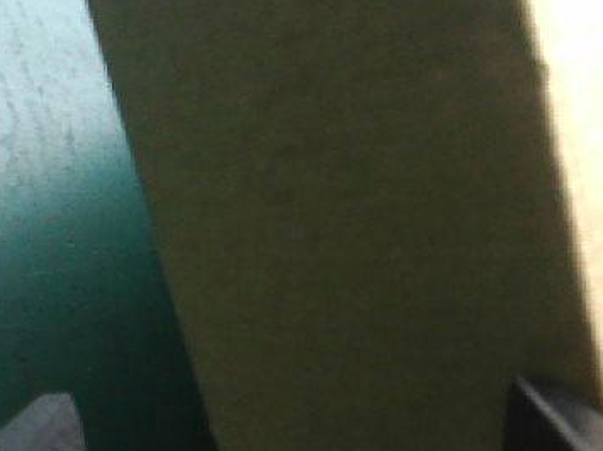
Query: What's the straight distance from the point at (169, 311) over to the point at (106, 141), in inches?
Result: 3 in.
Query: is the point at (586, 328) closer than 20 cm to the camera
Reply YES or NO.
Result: YES.
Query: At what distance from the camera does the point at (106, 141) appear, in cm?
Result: 33 cm.
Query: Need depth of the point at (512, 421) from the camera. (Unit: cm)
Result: 11 cm.
